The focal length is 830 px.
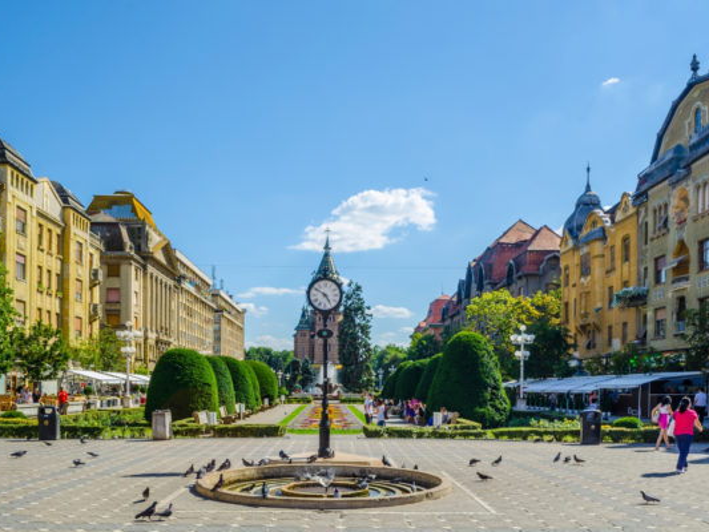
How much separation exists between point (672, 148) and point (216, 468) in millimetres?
36653

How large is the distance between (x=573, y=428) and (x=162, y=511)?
60.4 ft

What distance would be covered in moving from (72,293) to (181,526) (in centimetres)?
5459

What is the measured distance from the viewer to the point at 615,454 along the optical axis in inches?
858

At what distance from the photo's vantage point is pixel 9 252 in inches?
1961

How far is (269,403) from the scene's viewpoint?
58026 mm

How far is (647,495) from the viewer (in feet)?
41.7

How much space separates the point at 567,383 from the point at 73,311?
3653 cm

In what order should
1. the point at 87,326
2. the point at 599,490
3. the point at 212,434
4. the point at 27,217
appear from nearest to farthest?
the point at 599,490 < the point at 212,434 < the point at 27,217 < the point at 87,326

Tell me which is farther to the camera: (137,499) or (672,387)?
(672,387)

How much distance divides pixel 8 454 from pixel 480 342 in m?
16.9

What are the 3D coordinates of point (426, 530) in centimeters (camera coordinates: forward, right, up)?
(1060, 92, -338)

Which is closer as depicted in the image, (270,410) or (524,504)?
(524,504)

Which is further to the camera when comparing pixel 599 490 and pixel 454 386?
pixel 454 386

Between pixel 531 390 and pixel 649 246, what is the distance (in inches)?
430

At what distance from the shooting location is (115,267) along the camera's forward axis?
77858 millimetres

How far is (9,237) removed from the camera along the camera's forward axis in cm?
4985

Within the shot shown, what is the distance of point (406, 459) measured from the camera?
19.7 metres

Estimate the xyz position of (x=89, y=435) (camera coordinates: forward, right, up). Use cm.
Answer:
(2590, -832, -533)

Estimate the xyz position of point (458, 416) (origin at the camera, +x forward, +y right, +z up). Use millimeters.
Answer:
(30220, 3783, -5507)

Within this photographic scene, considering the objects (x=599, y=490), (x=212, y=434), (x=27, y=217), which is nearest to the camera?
(x=599, y=490)

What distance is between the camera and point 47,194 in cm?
5880

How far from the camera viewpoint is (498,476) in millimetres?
16379
